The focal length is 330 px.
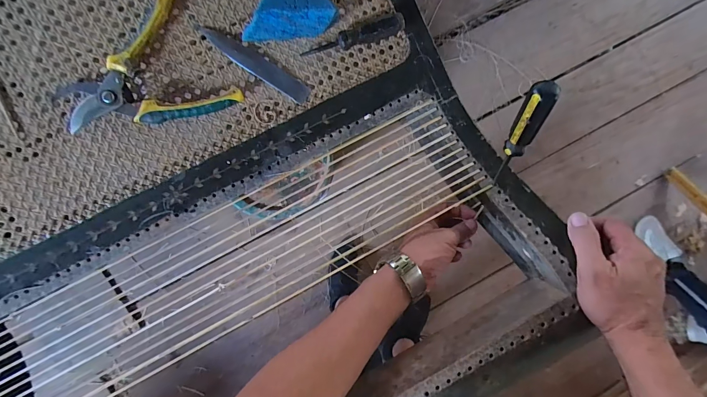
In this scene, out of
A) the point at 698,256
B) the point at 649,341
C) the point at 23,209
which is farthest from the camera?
the point at 698,256

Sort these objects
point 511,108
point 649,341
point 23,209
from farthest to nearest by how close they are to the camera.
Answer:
point 511,108 → point 23,209 → point 649,341

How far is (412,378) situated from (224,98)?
14.67 inches

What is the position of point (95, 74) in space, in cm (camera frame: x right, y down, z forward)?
(-28.9, -13.9, 36.8)

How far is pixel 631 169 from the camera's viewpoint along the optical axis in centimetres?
129.8

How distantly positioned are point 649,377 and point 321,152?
1.292 ft

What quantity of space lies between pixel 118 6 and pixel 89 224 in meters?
0.253

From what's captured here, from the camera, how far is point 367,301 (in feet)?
1.147

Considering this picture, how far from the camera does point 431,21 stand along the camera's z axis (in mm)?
1189

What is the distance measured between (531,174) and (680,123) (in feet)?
2.055

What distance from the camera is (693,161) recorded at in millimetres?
1322

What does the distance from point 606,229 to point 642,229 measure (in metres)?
1.262

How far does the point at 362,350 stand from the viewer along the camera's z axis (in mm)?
341

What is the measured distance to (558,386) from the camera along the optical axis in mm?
1395

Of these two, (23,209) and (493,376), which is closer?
(493,376)

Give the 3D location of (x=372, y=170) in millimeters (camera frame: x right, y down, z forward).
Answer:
(24, -37, 433)

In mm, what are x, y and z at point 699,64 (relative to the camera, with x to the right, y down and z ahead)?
(1401, -546, 1332)

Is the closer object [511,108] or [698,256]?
[511,108]

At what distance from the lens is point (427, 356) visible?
359 millimetres

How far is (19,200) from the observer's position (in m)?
0.382

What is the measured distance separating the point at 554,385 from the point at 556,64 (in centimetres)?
131.9

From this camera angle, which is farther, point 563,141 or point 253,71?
point 563,141

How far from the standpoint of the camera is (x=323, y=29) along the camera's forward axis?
385 mm
